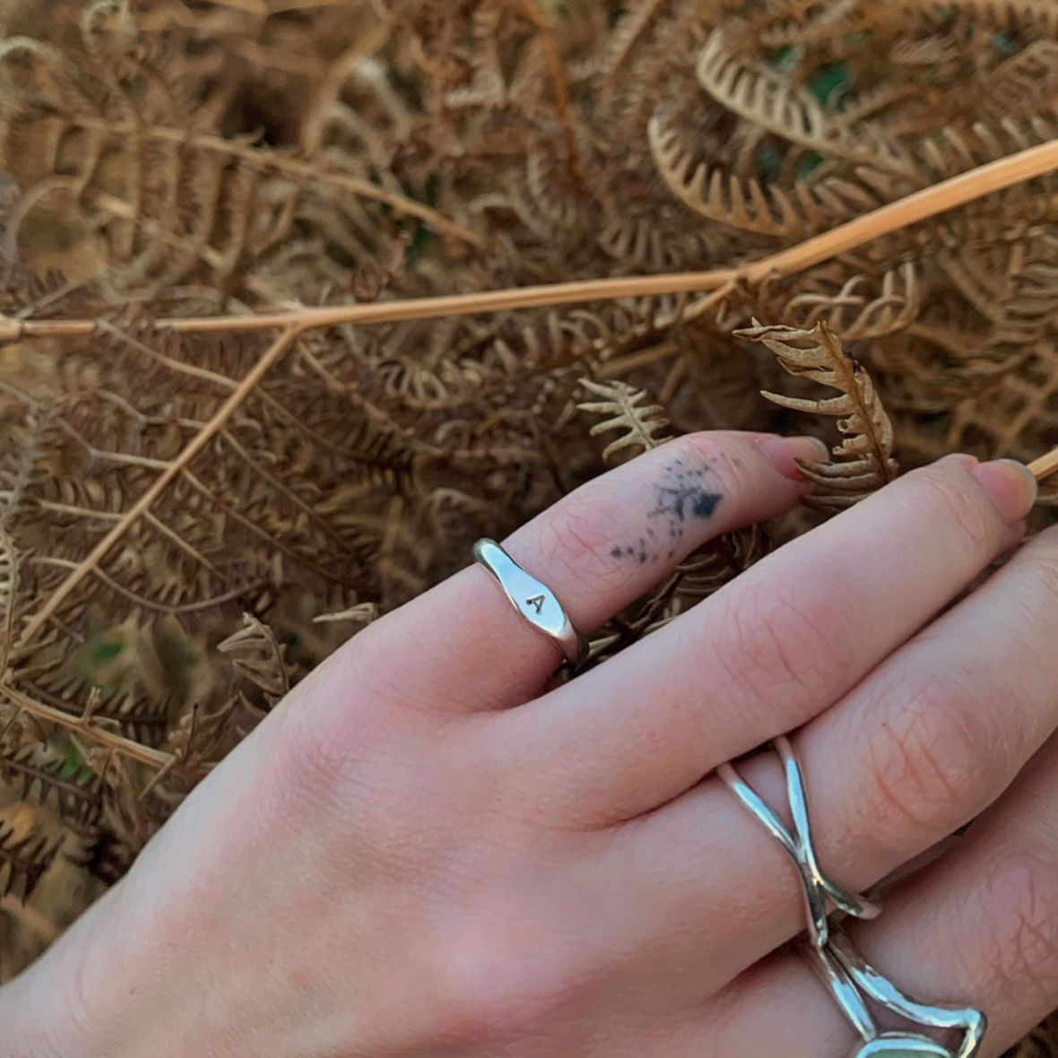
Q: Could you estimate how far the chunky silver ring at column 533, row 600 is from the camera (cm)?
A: Approximately 17.1cm.
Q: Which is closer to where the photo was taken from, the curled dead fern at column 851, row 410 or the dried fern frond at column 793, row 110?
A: The curled dead fern.
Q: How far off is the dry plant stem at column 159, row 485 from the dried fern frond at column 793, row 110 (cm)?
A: Looks like 10.6cm.
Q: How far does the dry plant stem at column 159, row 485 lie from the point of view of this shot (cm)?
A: Around 21.1cm.
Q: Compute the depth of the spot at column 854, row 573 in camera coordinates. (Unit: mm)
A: Roughly 165mm.
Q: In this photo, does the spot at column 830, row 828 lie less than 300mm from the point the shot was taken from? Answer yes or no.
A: yes
